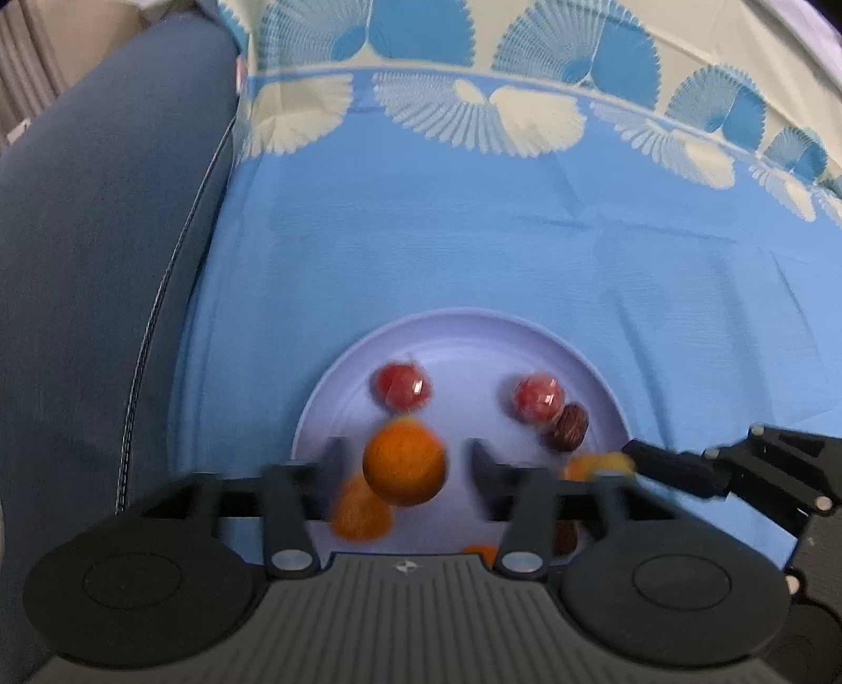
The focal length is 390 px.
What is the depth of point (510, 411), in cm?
23.8
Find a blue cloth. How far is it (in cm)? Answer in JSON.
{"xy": [697, 295], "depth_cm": 29.7}
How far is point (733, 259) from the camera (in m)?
0.324
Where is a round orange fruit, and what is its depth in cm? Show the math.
Pixel: (404, 461)
Opposite edges: (376, 494), (435, 434)
Size in the image = √((435 − 376)² + (494 − 434)²) = 84 px
Actual size ≈ 3.0 cm
Distance from the camera = focal length × actual size ÷ size in the image = 390 × 3.0 ÷ 84 = 13.9 cm
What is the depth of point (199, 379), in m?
0.234
